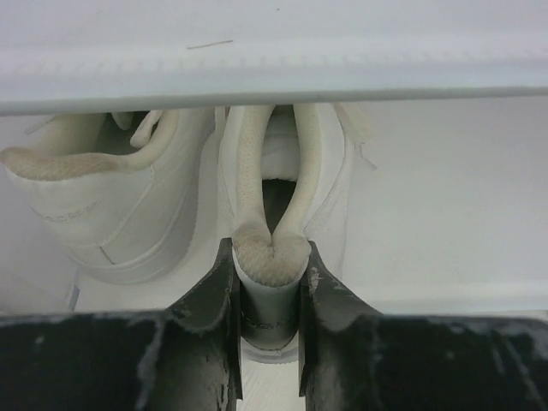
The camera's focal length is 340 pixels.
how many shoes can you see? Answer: there are two shoes in view.
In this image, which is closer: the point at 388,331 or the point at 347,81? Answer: The point at 388,331 is nearer the lens.
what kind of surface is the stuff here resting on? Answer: it's resting on a plain white shelf.
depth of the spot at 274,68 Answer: It's roughly 71 mm from the lens.
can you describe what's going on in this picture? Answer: a dark two-fingered gripper is at the heel of a white shoe with a cream-colored lining. another similar shoe sits to its left, and a white ledge runs across the top of the view.
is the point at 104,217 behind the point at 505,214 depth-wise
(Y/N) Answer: N
